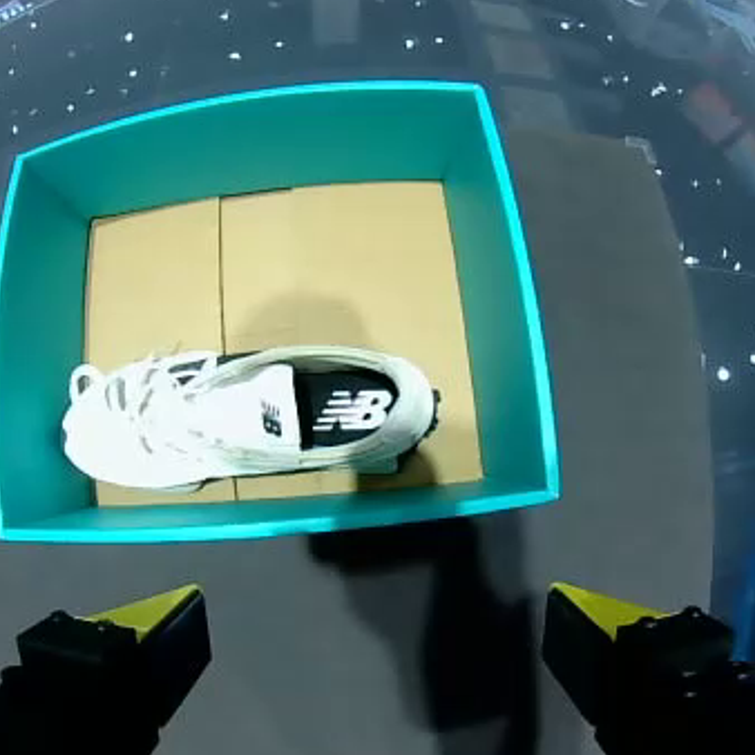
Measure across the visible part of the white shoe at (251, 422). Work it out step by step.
Physical size ≈ 8.3 cm
Opposite edges: (245, 355), (257, 477)
Size in the image = √((257 - 245)² + (477 - 355)²) = 123 px
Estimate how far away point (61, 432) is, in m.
0.34
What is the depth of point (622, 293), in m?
0.43
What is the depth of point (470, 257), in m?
0.37
